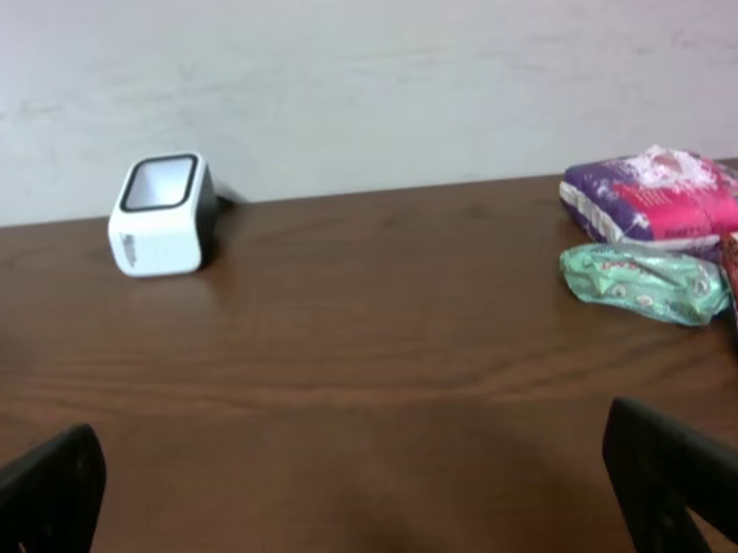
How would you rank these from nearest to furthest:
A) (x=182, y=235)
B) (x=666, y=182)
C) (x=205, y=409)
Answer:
(x=205, y=409) → (x=666, y=182) → (x=182, y=235)

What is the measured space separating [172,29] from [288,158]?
18.5 cm

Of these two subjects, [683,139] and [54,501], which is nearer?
[54,501]

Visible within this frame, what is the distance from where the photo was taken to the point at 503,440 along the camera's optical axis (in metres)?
0.296

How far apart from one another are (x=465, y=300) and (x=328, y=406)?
151 millimetres

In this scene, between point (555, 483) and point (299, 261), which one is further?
point (299, 261)

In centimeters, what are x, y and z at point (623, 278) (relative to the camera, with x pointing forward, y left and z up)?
(37.2, -18.4, -0.2)

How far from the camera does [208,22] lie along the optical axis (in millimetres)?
518

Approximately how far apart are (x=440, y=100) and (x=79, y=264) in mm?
442

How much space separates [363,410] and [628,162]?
350mm

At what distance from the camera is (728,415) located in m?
0.299

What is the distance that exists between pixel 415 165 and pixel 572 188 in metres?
0.184

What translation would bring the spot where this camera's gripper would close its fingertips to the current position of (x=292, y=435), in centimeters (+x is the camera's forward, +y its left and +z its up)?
(21.5, 4.2, -6.5)

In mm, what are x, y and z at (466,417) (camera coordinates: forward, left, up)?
(312, -60, -87)

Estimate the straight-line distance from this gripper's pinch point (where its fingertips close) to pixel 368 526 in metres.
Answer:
0.188

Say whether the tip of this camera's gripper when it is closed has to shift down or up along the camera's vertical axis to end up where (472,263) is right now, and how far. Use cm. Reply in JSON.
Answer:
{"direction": "up", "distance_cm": 4.6}

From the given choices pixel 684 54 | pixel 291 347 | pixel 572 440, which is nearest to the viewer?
pixel 572 440

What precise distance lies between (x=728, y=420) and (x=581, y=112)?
15.09 inches

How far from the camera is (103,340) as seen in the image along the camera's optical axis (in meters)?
0.408

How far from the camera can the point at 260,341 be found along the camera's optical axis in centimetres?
39.1

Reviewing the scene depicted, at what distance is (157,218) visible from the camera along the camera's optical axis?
1.525ft

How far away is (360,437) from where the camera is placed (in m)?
0.305

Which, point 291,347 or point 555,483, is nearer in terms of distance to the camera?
point 555,483

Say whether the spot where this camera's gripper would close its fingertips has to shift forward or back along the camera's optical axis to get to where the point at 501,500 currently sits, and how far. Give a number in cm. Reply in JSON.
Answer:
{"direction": "forward", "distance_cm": 16.9}

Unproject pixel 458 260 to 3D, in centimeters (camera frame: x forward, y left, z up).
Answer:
(46.7, -8.2, 1.5)

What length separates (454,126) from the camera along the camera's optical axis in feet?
1.898

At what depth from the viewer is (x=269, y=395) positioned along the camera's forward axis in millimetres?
341
